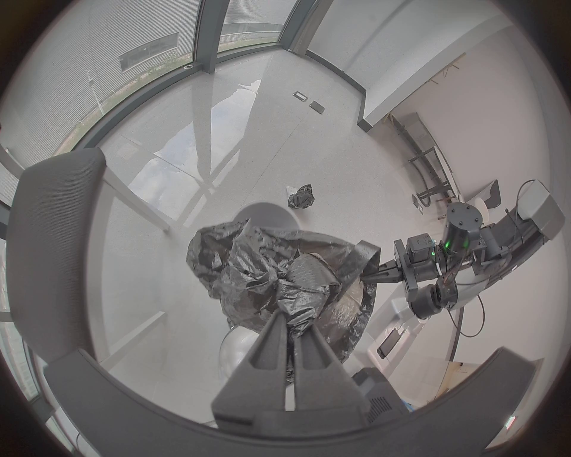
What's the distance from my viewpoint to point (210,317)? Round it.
0.49 meters
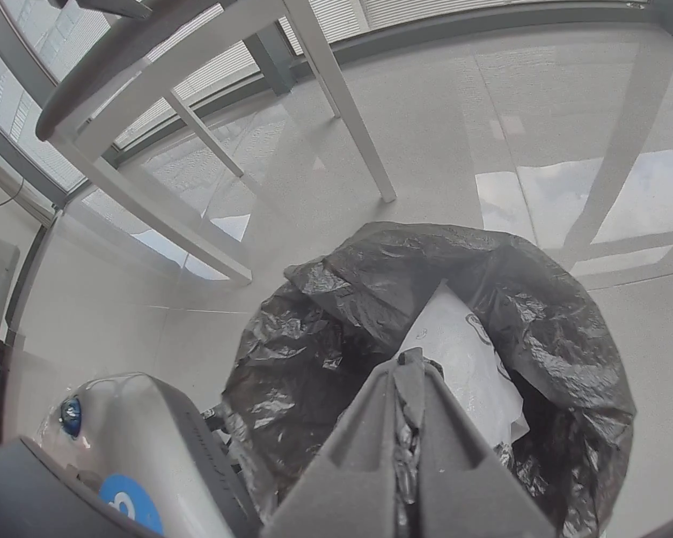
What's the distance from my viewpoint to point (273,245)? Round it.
0.58 meters
